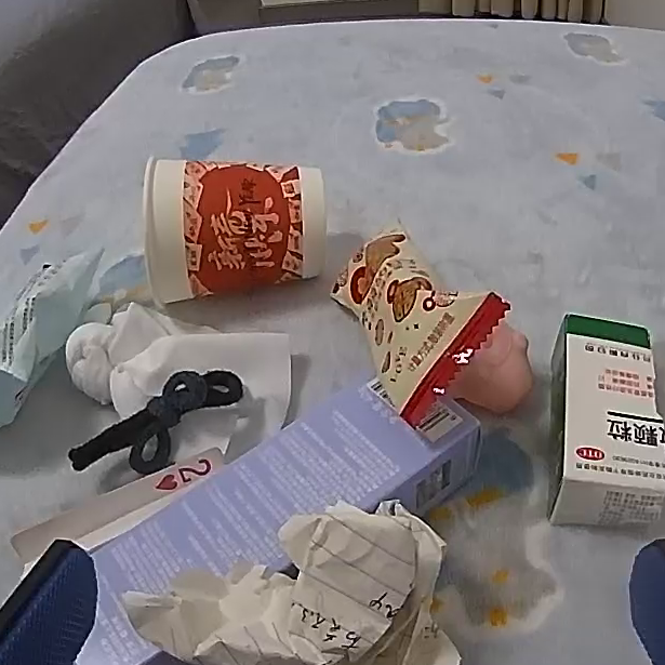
If the red-printed paper cup seen at (225, 229) were moved slightly leftward in the frame, would it get farther from the white tissue seen at (122, 361) in the image? Answer in JSON.
Answer:
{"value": "no"}
If someone blew on the white tissue seen at (122, 361) from the side facing the middle of the photo, which way would it drift in the image, right or left? Answer in JSON.
Answer:
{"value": "left"}
Using clock directions with 12 straight ahead, is the red-printed paper cup seen at (225, 229) nearer 9 o'clock or 3 o'clock for someone in front of the camera facing it? Answer in JSON.
Answer:
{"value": "3 o'clock"}
